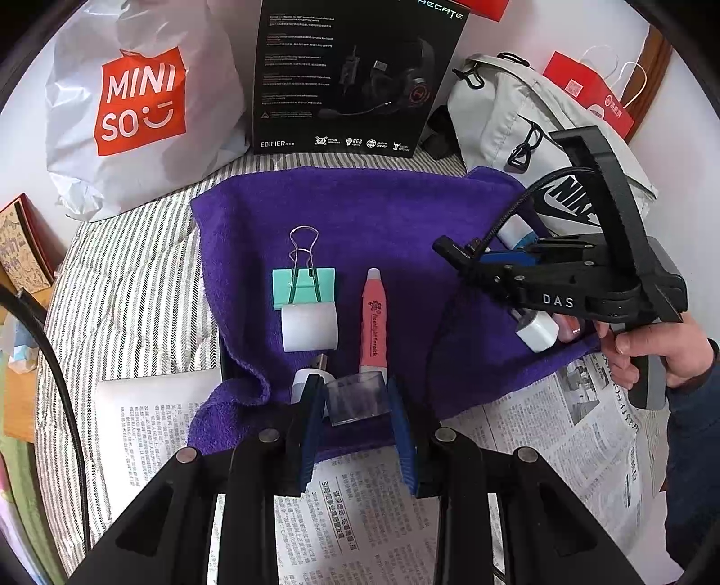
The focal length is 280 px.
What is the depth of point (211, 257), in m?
0.16
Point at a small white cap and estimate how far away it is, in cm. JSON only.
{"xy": [536, 330], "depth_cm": 18.8}
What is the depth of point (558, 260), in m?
0.18
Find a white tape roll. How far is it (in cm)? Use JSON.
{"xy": [308, 326], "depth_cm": 15.1}
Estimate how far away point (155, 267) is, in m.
0.18
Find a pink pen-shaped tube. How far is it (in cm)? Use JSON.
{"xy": [373, 334], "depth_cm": 17.2}
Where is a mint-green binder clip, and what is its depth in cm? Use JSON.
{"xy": [296, 285], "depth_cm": 17.6}
